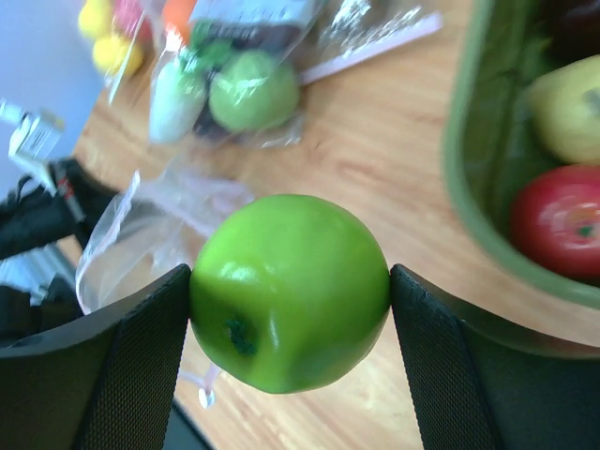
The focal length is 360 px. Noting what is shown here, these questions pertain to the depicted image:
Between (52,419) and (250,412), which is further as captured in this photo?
(250,412)

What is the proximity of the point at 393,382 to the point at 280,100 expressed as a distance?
0.307 m

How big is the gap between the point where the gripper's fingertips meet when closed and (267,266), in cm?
2.5

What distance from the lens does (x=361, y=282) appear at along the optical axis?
0.133 m

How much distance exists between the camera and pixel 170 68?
39.5 centimetres

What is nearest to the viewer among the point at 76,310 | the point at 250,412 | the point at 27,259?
the point at 250,412

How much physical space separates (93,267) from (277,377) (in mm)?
298

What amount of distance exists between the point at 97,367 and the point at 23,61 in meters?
0.783

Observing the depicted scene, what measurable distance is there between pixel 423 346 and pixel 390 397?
0.868 ft

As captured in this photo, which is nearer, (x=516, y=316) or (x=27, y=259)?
(x=516, y=316)

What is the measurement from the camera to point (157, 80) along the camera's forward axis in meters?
0.410

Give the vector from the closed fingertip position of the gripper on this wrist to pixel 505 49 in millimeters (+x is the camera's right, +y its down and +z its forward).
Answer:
(141, -136, 89)

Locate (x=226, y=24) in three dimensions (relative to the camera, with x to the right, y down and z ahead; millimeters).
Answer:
(-73, -208, 377)

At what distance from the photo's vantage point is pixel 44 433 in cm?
6.3

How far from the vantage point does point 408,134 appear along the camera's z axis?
376mm

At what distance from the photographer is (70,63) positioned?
2.256ft

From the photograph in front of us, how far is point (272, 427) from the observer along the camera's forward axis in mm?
393

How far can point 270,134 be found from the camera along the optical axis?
0.453 meters

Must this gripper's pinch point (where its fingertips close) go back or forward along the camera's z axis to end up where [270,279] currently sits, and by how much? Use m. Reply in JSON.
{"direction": "back", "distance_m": 0.025}

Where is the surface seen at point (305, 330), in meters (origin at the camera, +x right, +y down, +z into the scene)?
(0.003, 0.036, 0.123)

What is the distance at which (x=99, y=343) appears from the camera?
7.7cm

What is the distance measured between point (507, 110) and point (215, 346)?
282 mm

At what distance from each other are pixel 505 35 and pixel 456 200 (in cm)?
13.2

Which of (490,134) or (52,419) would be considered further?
(490,134)

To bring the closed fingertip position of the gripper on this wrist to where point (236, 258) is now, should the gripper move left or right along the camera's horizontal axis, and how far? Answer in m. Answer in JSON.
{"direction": "left", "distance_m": 0.020}

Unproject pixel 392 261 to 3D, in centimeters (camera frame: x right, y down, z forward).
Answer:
(9.6, 3.8, 36.1)

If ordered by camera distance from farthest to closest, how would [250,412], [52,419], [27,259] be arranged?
[27,259], [250,412], [52,419]
